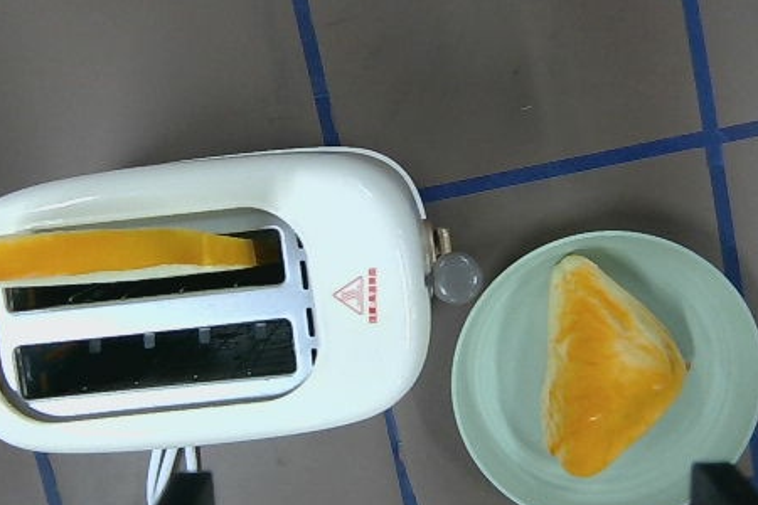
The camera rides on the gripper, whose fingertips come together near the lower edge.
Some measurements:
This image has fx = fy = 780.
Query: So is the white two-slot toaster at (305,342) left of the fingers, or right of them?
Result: left
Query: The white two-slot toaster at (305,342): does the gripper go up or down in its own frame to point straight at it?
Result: down
